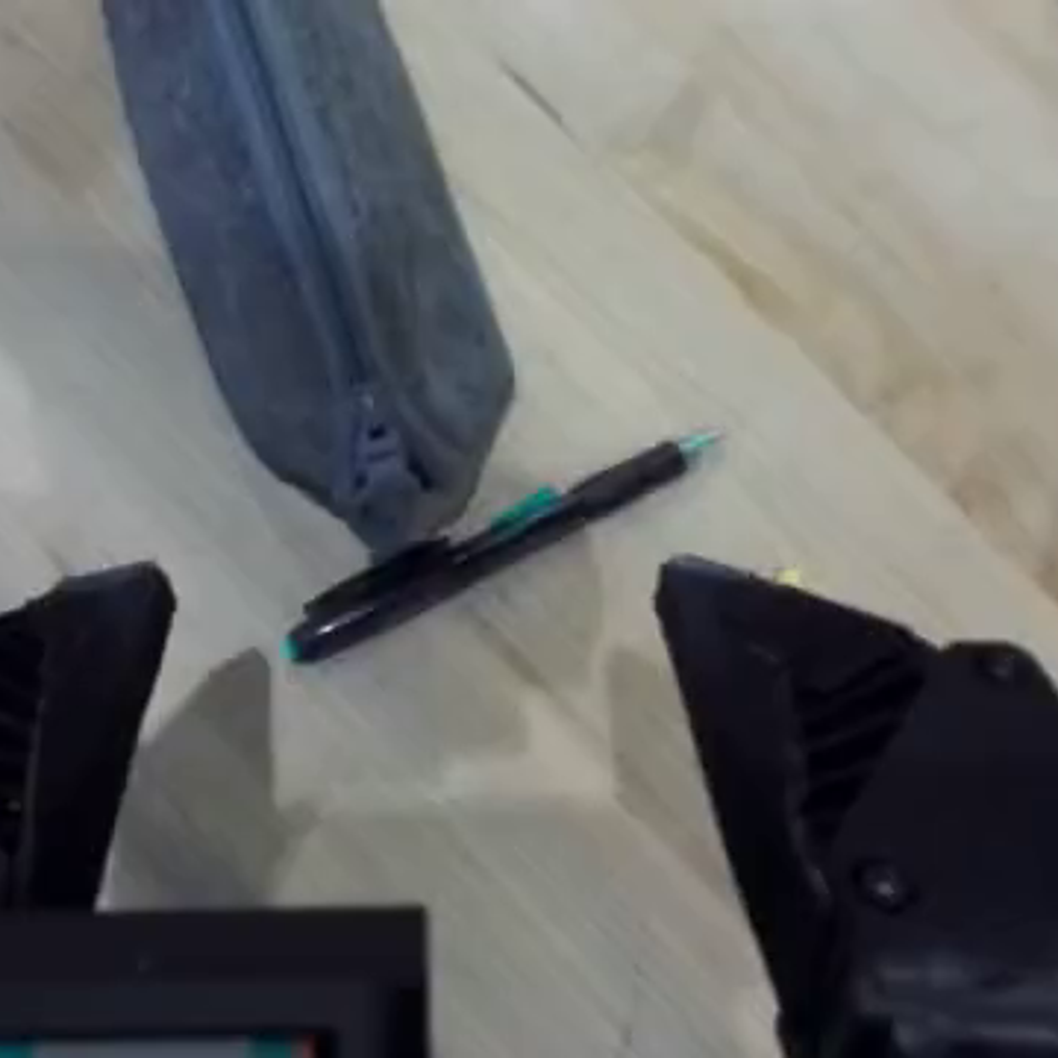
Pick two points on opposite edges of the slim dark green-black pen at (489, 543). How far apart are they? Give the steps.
True span ≈ 14.1 cm
Endpoints: (287, 644), (710, 433)
Span in pixels = √((710 - 287)² + (644 - 433)²) = 473 px
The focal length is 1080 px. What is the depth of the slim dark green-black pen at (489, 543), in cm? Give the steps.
Distance from the camera = focal length × true span / span in pixels = 1080 × 14.1 / 473 = 32.2 cm
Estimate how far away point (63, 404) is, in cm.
32.1
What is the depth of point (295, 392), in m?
0.264
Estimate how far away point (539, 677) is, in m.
0.311
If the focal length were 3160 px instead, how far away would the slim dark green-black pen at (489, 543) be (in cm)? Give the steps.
Distance from the camera = focal length × true span / span in pixels = 3160 × 14.1 / 473 = 94.2 cm
